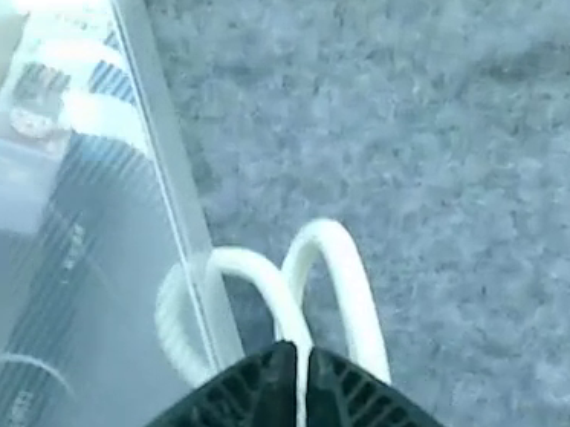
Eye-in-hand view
the point at <497, 338> depth from viewpoint (m) ... 0.14
spatial distance the point at <497, 338> to the point at <318, 213> (m) ... 0.05
distance camera to the point at <136, 162> (m) ... 0.15
true distance the point at <482, 423> to the point at <136, 162> (m) ... 0.09
the point at <482, 423> z-depth (m) ... 0.13
direct distance the point at <86, 40>–the point at <505, 77> (m) ... 0.10
the point at <81, 426> depth (from camera) (m) ... 0.14
